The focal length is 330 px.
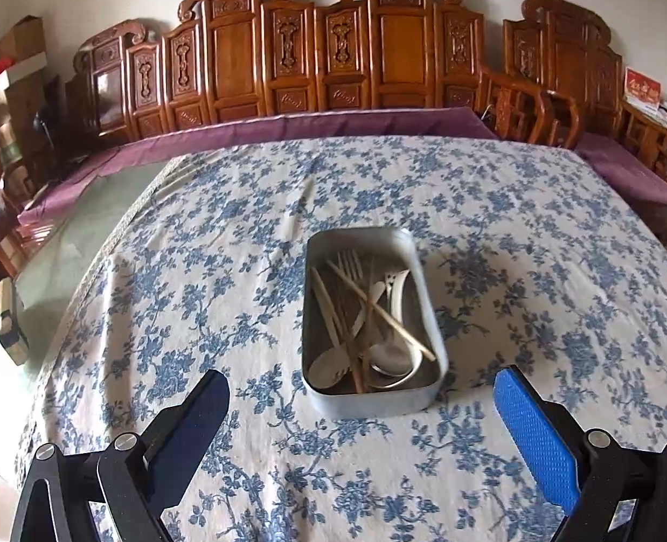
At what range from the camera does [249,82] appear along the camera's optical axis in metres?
1.21

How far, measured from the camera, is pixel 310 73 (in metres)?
1.18

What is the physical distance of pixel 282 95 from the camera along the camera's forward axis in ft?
4.07

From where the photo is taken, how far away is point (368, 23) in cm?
106.0

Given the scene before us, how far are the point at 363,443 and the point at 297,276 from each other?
22.4cm

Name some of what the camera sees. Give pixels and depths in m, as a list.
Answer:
- rectangular metal tray (374, 404): 0.254 m
- flowered tablecloth (471, 213): 0.488 m

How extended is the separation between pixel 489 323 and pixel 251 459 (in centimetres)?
28.5

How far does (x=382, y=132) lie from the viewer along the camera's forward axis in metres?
1.03

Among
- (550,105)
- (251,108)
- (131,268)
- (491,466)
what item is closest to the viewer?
(491,466)

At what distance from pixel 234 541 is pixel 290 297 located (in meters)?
0.28

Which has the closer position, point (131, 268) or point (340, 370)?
point (340, 370)

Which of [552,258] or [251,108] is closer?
[552,258]

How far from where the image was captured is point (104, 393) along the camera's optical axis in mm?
293

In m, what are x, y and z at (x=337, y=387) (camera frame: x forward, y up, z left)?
(0.289, -0.106, -0.003)

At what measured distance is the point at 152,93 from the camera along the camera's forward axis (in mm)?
1227

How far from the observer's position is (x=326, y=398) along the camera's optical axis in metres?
0.25

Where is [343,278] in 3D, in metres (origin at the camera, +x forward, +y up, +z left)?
(0.390, -0.009, -0.012)

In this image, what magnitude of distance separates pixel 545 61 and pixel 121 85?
6.536ft
